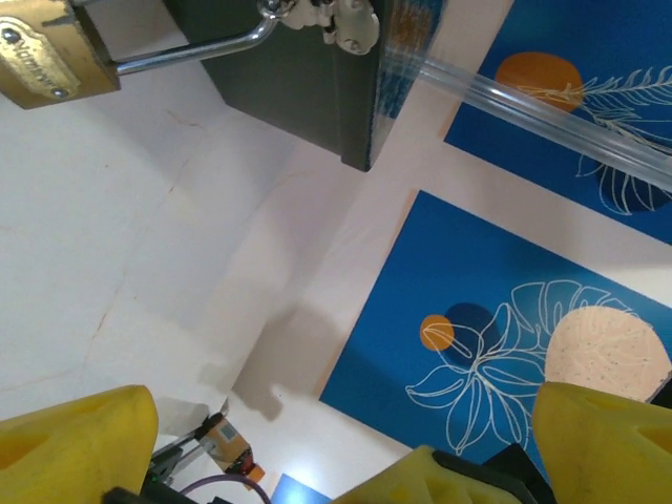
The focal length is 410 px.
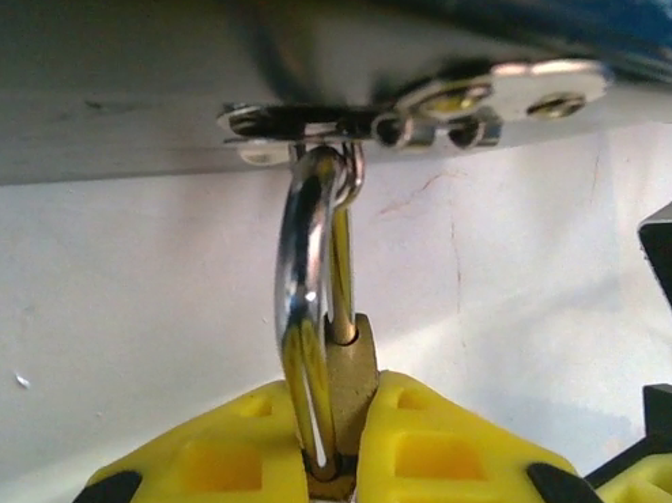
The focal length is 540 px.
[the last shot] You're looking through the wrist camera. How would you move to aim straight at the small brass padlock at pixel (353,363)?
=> Right by 0.3 centimetres, up by 1.3 centimetres
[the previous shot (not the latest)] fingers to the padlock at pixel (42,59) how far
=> 10.6 centimetres
